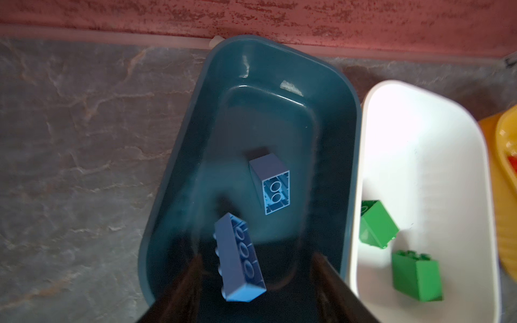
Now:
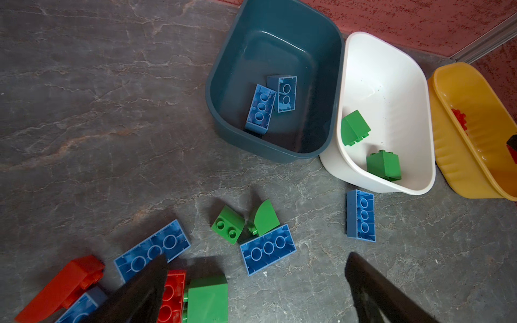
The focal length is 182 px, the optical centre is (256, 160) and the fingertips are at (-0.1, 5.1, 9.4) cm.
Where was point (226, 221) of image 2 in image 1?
out of view
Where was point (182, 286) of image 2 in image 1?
out of view
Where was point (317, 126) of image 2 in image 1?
[321, 245]
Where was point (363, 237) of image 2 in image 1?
out of view
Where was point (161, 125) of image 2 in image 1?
[103, 266]
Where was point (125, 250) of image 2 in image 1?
out of view
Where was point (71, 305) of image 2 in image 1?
out of view
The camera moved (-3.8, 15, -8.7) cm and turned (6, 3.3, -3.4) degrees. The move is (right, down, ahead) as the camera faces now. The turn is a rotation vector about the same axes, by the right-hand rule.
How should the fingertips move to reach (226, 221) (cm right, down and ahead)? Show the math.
In image 1: out of view, so can't triangulate
Estimated depth ≈ 20.6 cm
Right of the camera ≈ -3.4 cm
Down from the camera ≈ 6.5 cm
From the fingertips = (right, down, depth) − fingertips = (-3.4, 6.5, 20.6) − (-0.1, 5.1, 9.4) = (-3.3, 1.4, 11.2) cm
Between the fingers? no
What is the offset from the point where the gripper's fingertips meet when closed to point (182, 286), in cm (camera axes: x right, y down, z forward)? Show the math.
In image 1: out of view, so can't triangulate
Estimated depth ≈ 18.3 cm
Right of the camera ≈ -7.5 cm
Down from the camera ≈ 11.9 cm
From the fingertips = (right, down, depth) − fingertips = (-7.5, 11.9, 18.3) − (-0.1, 5.1, 9.4) = (-7.4, 6.8, 8.9) cm
Between the fingers? no
